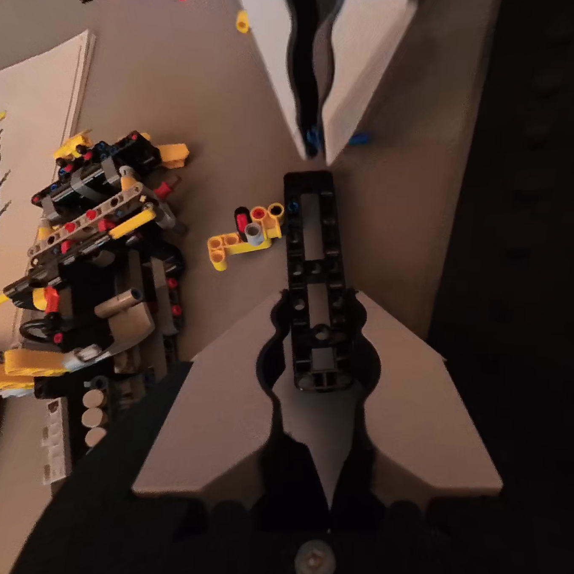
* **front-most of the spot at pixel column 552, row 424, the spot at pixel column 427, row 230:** The spot at pixel column 552, row 424.
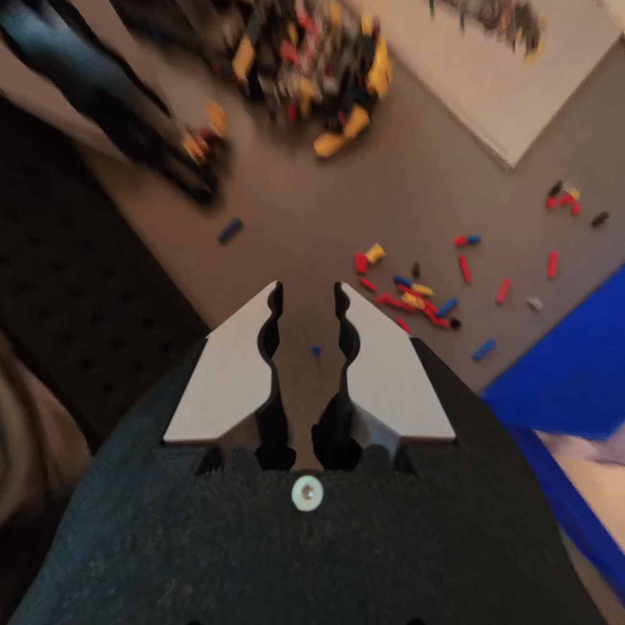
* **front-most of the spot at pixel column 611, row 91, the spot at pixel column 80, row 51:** The spot at pixel column 80, row 51.
